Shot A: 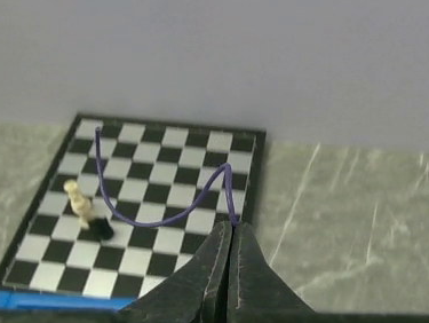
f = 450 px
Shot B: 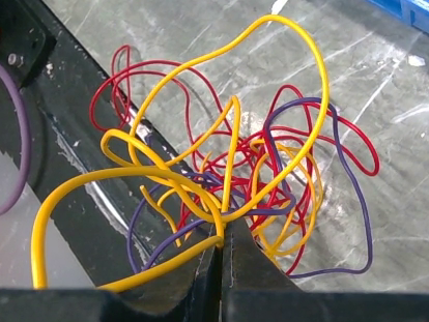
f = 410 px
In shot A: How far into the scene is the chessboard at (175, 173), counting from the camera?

Approximately 669 mm

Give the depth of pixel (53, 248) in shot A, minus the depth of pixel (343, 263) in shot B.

392 mm

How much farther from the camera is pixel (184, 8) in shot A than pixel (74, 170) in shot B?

248 mm

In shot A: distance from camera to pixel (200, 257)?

Approximately 110 mm

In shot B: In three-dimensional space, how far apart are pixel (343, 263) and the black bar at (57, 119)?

Approximately 253 mm

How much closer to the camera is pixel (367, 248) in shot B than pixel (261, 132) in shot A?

499 mm

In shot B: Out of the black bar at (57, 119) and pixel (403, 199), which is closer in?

Pixel (403, 199)

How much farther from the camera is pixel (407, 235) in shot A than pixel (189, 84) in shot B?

320 mm

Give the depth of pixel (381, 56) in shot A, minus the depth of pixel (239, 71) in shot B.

313 mm

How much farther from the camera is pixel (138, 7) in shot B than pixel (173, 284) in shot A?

213 mm

